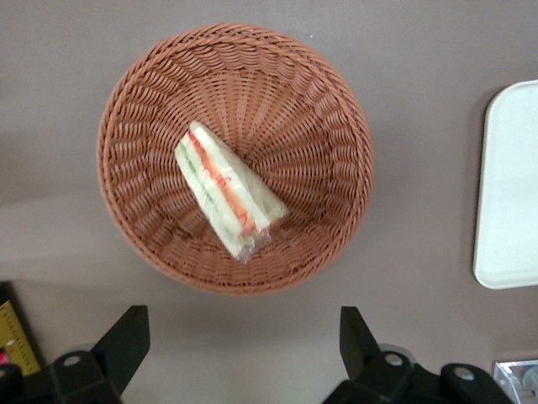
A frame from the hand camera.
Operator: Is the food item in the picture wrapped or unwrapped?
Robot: Wrapped in clear film
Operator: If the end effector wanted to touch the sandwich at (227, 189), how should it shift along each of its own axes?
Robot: left by 0.028 meters, then up by 0.043 meters, then forward by 0.153 meters
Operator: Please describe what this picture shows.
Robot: A wrapped sandwich lies in a round brown wicker basket on a grey surface, with a white tray to the right, black gripper fingers at the bottom edge, and other objects partly visible in the lower corners.
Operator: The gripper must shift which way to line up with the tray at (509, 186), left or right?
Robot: right
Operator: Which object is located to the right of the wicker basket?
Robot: A white tray
